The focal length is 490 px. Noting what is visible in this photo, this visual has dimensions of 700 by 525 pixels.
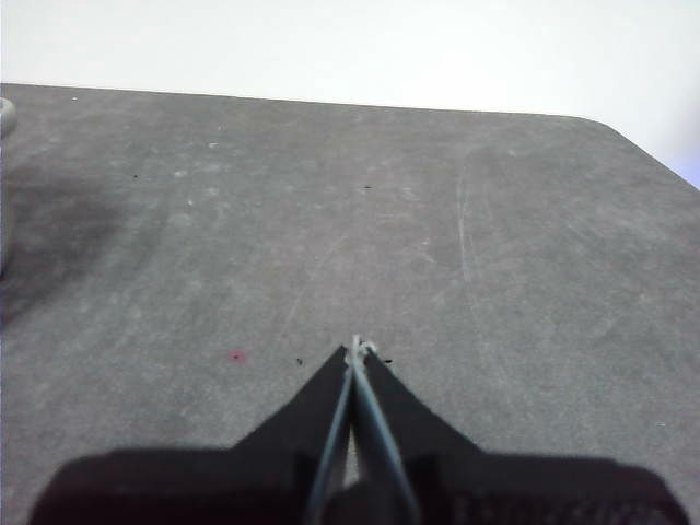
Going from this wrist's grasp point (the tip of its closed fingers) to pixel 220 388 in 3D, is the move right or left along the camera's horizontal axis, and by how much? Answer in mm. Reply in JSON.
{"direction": "left", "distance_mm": 75}

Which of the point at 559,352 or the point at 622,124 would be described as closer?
the point at 559,352

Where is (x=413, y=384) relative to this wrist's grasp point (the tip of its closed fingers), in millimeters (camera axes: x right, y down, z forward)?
(32, 45, 148)

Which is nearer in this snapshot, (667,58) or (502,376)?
(502,376)

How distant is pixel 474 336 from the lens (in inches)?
12.59

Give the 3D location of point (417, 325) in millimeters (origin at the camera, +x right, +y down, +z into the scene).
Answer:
(39, 43, 325)

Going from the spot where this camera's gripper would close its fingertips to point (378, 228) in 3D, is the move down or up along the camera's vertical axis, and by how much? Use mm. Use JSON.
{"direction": "up", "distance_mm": 55}

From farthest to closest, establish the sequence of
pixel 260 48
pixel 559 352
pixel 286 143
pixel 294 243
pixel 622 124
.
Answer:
pixel 622 124 > pixel 260 48 > pixel 286 143 > pixel 294 243 > pixel 559 352

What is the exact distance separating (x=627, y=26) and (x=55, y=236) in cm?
72.4

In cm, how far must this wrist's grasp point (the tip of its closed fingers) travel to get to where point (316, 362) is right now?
16.2

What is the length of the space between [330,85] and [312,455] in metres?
0.690

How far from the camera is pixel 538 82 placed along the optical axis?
2.321 feet

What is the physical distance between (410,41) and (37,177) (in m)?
0.480

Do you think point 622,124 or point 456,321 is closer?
point 456,321

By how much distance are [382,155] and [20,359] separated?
40.6 centimetres

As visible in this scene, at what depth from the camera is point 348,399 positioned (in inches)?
4.36

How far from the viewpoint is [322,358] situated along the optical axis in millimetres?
293

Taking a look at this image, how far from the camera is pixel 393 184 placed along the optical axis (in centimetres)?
50.8

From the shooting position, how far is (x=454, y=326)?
0.327m

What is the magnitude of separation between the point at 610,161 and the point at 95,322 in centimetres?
58.5

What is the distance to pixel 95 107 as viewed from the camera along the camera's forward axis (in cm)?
62.9

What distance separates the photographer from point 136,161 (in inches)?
19.80

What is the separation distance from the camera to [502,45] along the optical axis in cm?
67.8

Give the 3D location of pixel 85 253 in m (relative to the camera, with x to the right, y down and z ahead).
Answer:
(-0.199, -0.006, 0.362)

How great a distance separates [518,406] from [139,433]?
7.82 inches

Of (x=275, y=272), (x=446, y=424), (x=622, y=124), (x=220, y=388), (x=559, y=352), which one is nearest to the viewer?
(x=446, y=424)

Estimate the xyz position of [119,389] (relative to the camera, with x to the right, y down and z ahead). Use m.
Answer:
(-0.127, 0.068, 0.263)
